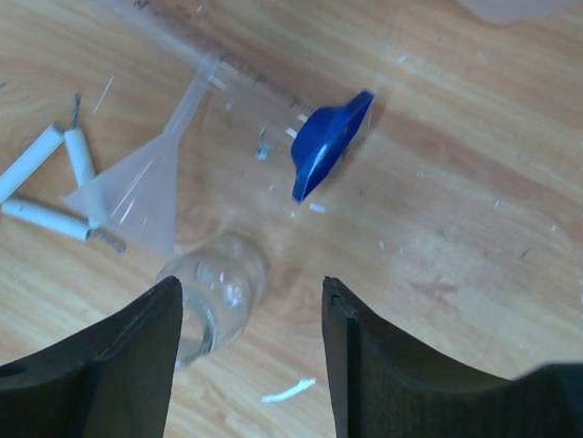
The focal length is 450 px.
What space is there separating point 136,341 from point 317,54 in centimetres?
17.9

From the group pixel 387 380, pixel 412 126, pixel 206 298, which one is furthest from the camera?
pixel 412 126

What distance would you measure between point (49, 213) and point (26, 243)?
3.0 cm

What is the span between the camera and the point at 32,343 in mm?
275

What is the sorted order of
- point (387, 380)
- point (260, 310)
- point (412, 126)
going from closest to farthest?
point (387, 380) < point (412, 126) < point (260, 310)

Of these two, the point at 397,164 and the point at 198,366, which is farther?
the point at 198,366

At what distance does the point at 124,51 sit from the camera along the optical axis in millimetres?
239

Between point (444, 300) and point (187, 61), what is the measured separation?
0.18 metres

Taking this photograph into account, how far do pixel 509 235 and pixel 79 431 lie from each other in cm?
21.7

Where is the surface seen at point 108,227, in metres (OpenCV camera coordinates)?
(-0.105, 0.005, 0.254)

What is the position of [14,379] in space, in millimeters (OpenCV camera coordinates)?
(-41, 24, 64)

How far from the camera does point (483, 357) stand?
24.0 centimetres

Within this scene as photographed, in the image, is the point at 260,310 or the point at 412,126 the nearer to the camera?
the point at 412,126

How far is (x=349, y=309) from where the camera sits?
4.32 inches

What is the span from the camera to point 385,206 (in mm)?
235

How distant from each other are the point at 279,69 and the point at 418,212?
10.1cm

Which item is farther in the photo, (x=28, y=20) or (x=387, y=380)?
(x=28, y=20)

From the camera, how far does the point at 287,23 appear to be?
0.746ft

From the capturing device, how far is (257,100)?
235 millimetres

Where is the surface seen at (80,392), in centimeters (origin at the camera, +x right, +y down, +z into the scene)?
(-3.1, 2.6, 6.5)

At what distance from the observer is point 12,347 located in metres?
0.28

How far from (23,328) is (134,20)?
19.7 cm

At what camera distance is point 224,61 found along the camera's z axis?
234mm
